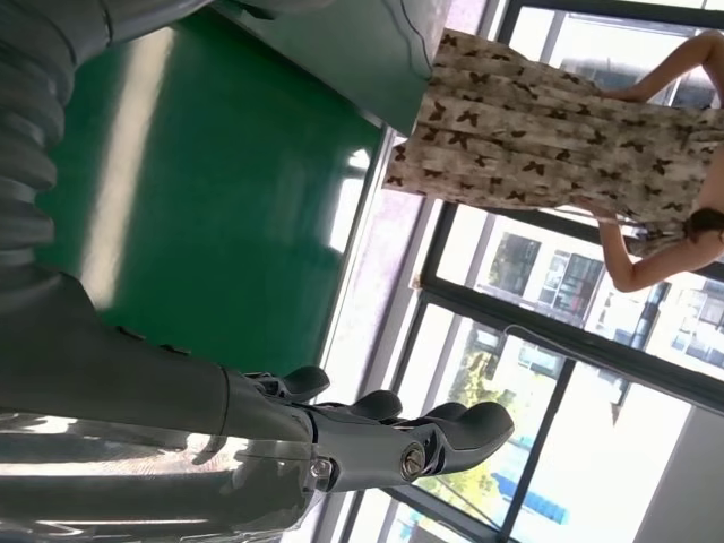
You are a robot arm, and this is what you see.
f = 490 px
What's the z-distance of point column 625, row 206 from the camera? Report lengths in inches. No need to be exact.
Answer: 41 in
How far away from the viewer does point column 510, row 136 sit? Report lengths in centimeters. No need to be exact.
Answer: 110 cm
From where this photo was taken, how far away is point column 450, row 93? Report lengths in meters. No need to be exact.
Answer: 1.11 m
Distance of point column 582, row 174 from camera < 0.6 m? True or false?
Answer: False
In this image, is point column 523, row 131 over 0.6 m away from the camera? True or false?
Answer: True
